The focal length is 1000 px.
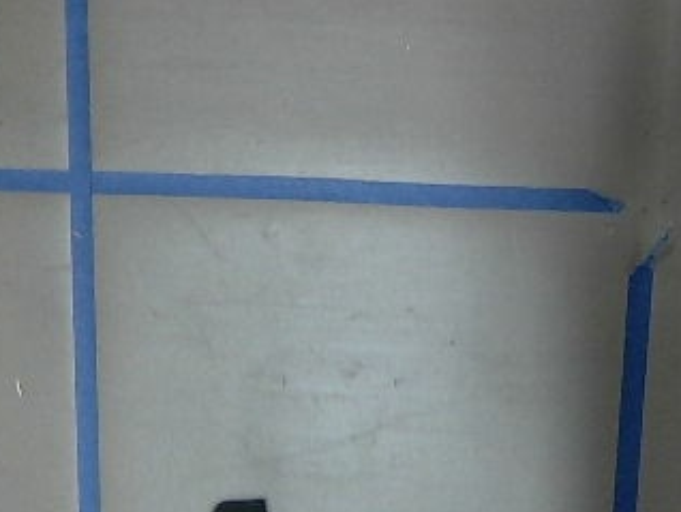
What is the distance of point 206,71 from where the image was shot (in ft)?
1.403

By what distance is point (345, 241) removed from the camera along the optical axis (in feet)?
1.416

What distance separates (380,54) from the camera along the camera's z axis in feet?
1.347

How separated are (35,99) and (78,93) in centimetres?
1.9

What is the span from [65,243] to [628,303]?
0.804 ft

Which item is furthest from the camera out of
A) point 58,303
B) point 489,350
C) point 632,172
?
point 58,303

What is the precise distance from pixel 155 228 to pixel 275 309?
0.062 m

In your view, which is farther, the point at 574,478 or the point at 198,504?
the point at 198,504

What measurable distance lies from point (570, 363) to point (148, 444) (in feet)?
0.633

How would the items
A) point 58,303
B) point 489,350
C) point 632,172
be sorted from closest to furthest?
point 632,172, point 489,350, point 58,303

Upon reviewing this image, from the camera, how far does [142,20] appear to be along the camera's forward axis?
16.88 inches

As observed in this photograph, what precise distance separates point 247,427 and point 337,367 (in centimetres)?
5.0

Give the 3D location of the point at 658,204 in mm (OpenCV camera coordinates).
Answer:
(130, -21, 400)

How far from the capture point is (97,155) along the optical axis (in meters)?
0.446

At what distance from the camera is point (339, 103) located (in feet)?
1.374

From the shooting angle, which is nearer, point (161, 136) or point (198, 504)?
point (161, 136)

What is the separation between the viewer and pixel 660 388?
1.368ft

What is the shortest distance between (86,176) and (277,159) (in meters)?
0.084

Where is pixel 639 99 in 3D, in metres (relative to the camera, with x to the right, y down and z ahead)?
(0.120, -0.063, 0.392)

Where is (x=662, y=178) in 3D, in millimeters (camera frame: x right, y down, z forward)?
(132, -31, 397)

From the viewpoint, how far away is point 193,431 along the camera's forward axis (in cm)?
46.6

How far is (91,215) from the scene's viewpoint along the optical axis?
1.485ft

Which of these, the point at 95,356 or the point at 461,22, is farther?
the point at 95,356
